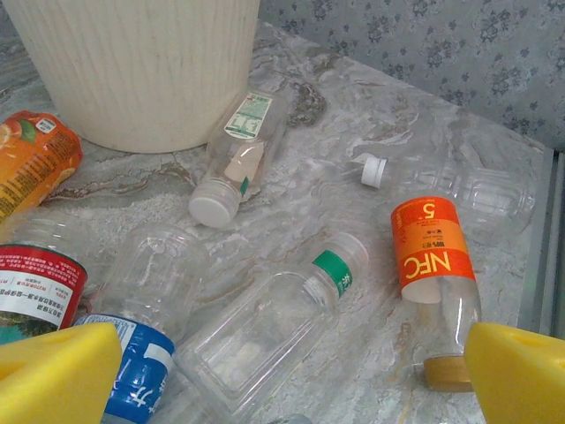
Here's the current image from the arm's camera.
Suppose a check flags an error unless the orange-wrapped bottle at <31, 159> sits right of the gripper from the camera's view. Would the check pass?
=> no
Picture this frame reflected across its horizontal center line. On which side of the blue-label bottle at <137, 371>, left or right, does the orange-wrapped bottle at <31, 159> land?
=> left
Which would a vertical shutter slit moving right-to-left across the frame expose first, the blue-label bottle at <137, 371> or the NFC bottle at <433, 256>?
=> the NFC bottle
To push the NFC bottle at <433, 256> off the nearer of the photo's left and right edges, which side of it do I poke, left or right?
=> left
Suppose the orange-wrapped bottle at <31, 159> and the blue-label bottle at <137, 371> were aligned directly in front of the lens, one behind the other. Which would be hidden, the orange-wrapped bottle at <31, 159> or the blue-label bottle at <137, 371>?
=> the orange-wrapped bottle
